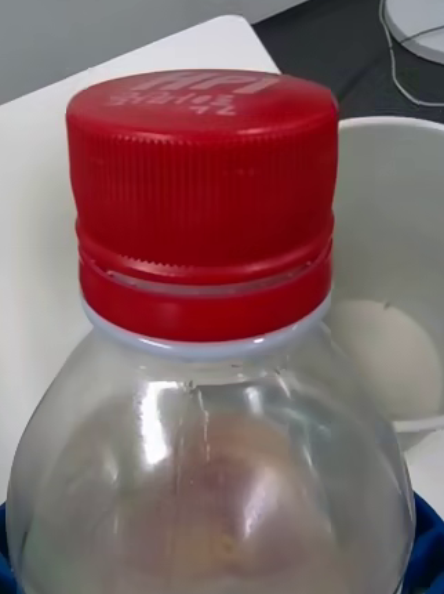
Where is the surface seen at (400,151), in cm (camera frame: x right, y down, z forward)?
(12.4, -10.1, 37.6)

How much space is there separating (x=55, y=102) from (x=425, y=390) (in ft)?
2.045

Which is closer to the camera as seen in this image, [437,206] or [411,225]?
[437,206]

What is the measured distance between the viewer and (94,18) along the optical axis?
1610 millimetres

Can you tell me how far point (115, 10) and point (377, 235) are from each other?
1.485 m

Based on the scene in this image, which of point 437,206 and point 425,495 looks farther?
point 425,495

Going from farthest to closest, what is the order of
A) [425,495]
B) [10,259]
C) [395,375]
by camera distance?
[10,259] → [395,375] → [425,495]

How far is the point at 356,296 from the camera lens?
55.0cm

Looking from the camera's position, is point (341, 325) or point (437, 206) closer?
point (437, 206)

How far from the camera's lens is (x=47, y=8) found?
1.526m

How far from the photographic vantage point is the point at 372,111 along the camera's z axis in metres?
1.635

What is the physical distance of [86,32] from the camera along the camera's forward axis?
5.369ft

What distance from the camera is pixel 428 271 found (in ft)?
1.521

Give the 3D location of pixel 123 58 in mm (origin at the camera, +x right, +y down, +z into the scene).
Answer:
(-146, -351, 792)

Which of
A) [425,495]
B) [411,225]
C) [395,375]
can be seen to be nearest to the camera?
[411,225]

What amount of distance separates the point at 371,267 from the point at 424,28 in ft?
5.002

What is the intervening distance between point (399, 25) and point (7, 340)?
1.651 metres

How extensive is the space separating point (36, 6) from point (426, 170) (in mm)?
1500

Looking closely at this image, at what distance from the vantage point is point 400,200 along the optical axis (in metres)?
0.415

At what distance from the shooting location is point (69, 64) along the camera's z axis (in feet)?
5.587

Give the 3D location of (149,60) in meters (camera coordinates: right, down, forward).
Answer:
(-0.105, -0.343, 0.778)

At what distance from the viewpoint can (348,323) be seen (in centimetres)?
54.5

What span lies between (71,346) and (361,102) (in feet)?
4.546
